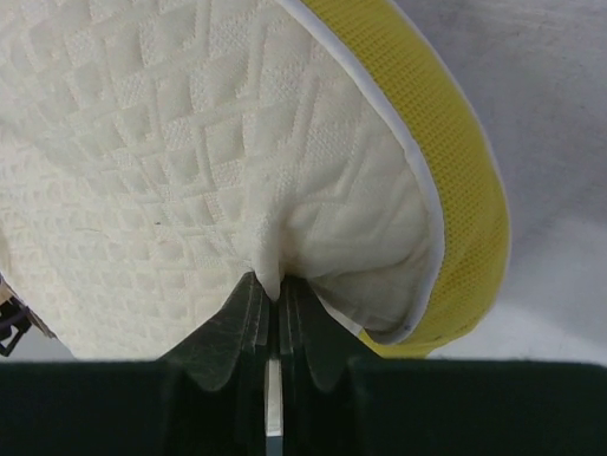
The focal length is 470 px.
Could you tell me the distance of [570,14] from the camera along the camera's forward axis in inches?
4.35

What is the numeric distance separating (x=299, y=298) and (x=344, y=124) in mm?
43

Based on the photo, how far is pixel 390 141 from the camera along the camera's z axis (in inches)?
3.72

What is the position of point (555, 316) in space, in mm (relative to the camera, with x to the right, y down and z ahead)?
(90, 32, 170)

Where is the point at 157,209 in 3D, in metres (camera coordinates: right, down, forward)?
(-0.048, -0.006, 0.151)

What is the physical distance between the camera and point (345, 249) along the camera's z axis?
0.115 metres

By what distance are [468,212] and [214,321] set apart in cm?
5.9

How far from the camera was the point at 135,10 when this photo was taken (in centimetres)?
10.9

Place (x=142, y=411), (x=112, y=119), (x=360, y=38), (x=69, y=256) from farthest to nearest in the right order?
(x=69, y=256)
(x=112, y=119)
(x=360, y=38)
(x=142, y=411)

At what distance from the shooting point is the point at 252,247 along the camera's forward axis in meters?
0.127

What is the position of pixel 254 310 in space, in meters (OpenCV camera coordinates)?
(-0.011, 0.019, 0.106)

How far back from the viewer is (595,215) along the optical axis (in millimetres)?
138

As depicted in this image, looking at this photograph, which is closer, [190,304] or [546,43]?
[546,43]

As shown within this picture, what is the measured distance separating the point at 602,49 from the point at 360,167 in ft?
0.217

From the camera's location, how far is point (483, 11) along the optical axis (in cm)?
12.0

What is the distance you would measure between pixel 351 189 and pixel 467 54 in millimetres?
59

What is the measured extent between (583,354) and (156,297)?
16.2cm

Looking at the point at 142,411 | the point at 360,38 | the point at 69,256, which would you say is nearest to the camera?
the point at 142,411

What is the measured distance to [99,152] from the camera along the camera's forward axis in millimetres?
149

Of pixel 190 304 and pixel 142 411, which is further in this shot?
pixel 190 304

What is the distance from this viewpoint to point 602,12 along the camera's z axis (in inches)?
4.22

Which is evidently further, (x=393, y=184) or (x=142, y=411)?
(x=393, y=184)
